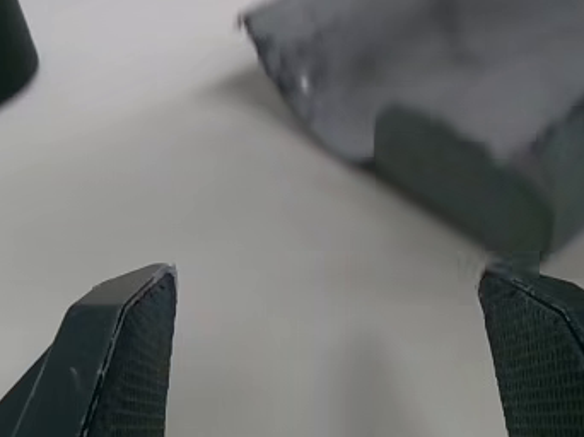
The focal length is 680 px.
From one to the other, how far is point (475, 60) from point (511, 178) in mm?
91

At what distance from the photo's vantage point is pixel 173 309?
4.06 inches

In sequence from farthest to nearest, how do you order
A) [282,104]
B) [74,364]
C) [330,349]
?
1. [282,104]
2. [330,349]
3. [74,364]

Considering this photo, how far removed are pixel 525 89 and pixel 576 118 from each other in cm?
7.0

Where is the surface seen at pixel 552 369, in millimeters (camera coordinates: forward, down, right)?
(79, 18, 30)

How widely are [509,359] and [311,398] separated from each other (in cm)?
5.6

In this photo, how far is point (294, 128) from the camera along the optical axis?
0.22m

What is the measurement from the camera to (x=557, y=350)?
7.8cm

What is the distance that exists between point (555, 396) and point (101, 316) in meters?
0.05

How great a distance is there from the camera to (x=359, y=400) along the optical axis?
140 mm

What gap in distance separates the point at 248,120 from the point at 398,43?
0.203ft

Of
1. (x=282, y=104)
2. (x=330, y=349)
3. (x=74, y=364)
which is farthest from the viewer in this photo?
(x=282, y=104)

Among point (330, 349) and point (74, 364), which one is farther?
point (330, 349)

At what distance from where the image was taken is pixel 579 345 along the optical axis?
0.240ft

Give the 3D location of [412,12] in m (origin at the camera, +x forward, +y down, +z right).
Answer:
(0.242, -0.073, 0.043)

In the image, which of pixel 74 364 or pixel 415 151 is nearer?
pixel 74 364

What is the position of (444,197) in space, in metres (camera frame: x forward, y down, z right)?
(0.181, -0.006, 0.040)

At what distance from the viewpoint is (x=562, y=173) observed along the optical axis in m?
0.16

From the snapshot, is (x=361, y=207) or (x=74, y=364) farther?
(x=361, y=207)

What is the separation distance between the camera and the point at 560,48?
233 millimetres

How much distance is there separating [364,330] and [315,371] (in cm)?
1.7

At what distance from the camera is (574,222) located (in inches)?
6.73

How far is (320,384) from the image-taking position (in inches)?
5.64
